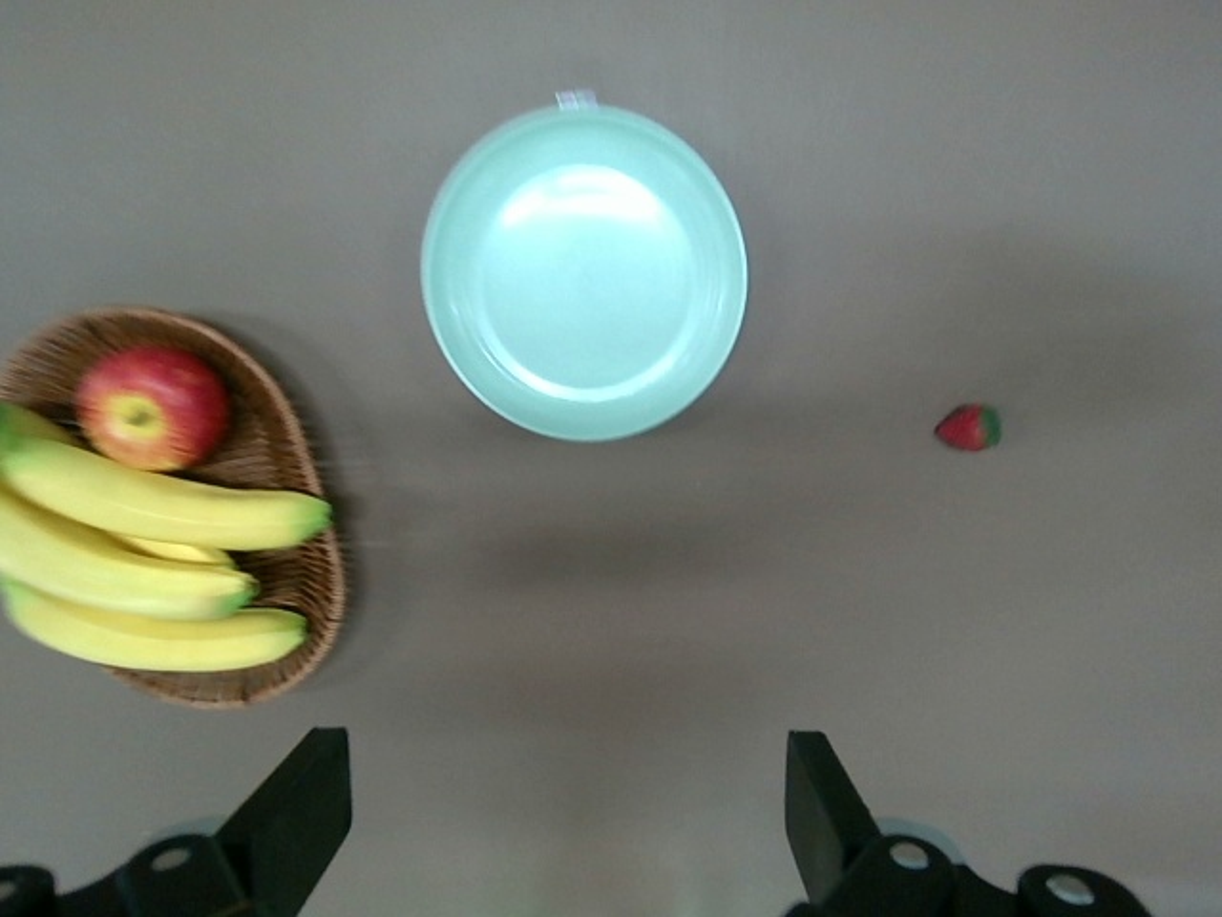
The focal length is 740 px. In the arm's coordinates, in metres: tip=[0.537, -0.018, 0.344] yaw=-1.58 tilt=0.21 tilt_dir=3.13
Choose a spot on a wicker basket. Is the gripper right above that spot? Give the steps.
Wicker basket: pixel (264, 449)
Where the gripper would land: (600, 415)
Offset right in the picture ≈ -0.223 m
Offset up in the picture ≈ -0.019 m
Picture right, in the arm's axes = (cos(yaw), sin(yaw)) = (cos(-1.58), sin(-1.58)) = (-0.009, -1.000)
Picture up, in the arm's axes = (-sin(yaw), cos(yaw)) = (1.000, -0.009)
Move = offset right * picture right + offset up * picture up = -0.223 * (-0.009, -1.000) + (-0.019) * (1.000, -0.009) = (-0.017, 0.223) m
Target = tip + move = (0.537, -0.018) + (-0.017, 0.223) = (0.520, 0.205) m
Distance to move = sqrt((-0.017)^2 + 0.223^2) = 0.224 m
Lined up (within 0.02 m)? 0.224 >= 0.02, so no
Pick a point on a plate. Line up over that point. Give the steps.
Plate: pixel (583, 256)
Where the gripper would land: (600, 415)
Offset right in the picture ≈ -0.009 m
Offset up in the picture ≈ 0.099 m
Picture right, in the arm's axes = (cos(yaw), sin(yaw)) = (cos(-1.58), sin(-1.58)) = (-0.009, -1.000)
Picture up, in the arm's axes = (-sin(yaw), cos(yaw)) = (1.000, -0.009)
Move = offset right * picture right + offset up * picture up = -0.009 * (-0.009, -1.000) + 0.099 * (1.000, -0.009) = (0.099, 0.008) m
Target = tip + move = (0.537, -0.018) + (0.099, 0.008) = (0.636, -0.010) m
Distance to move = sqrt(0.099^2 + 0.008^2) = 0.099 m
Already lined up (within 0.02 m)? 0.099 >= 0.02, so no
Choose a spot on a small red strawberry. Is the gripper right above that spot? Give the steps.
Small red strawberry: pixel (969, 428)
Where the gripper would land: (600, 415)
Offset right in the picture ≈ 0.241 m
Offset up in the picture ≈ -0.012 m
Picture right, in the arm's axes = (cos(yaw), sin(yaw)) = (cos(-1.58), sin(-1.58)) = (-0.009, -1.000)
Picture up, in the arm's axes = (-sin(yaw), cos(yaw)) = (1.000, -0.009)
Move = offset right * picture right + offset up * picture up = 0.241 * (-0.009, -1.000) + (-0.012) * (1.000, -0.009) = (-0.014, -0.241) m
Target = tip + move = (0.537, -0.018) + (-0.014, -0.241) = (0.523, -0.259) m
Distance to move = sqrt((-0.014)^2 + (-0.241)^2) = 0.241 m
Lined up (within 0.02 m)? 0.241 >= 0.02, so no
